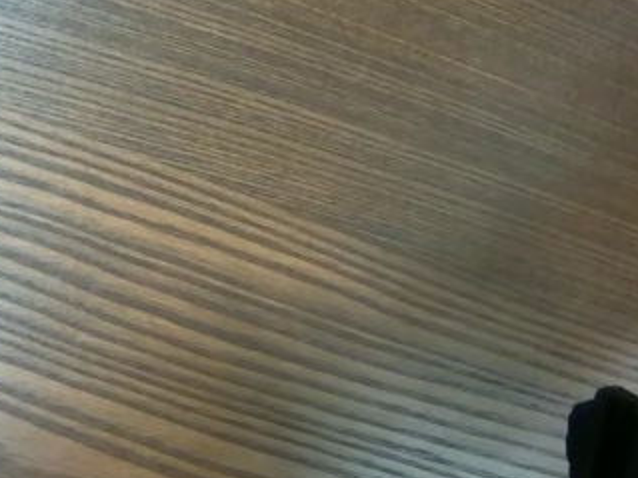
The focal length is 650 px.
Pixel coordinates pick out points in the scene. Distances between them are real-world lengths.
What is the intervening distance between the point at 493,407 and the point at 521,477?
3.6cm

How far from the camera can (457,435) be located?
10.96 inches

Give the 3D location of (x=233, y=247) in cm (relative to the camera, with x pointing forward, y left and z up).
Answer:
(24.1, 3.2, -0.3)

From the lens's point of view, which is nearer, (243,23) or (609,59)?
(243,23)

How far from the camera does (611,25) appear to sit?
0.248 m

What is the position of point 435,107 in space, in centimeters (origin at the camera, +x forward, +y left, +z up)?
(24.3, -4.3, 4.9)

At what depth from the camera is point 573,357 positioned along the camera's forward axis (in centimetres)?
27.9

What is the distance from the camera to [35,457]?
0.247m

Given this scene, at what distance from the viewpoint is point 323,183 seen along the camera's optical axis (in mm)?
242

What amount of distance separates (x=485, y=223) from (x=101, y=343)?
154 millimetres

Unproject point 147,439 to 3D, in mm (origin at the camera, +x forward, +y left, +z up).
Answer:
(254, 67, -77)

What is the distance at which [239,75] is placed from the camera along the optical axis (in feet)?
0.743

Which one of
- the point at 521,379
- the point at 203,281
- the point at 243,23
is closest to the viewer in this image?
the point at 243,23

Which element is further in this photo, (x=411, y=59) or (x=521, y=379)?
(x=521, y=379)

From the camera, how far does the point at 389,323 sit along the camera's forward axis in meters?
0.260

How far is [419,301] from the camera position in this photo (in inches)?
10.26

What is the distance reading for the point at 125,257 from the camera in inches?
9.25

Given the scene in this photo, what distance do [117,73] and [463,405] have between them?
18.9 cm

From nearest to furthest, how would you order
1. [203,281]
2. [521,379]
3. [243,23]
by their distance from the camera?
[243,23] < [203,281] < [521,379]

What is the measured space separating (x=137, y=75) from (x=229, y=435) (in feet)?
0.467

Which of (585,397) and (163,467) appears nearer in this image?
(163,467)

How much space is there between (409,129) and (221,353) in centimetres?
11.1

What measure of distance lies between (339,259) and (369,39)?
8.2cm
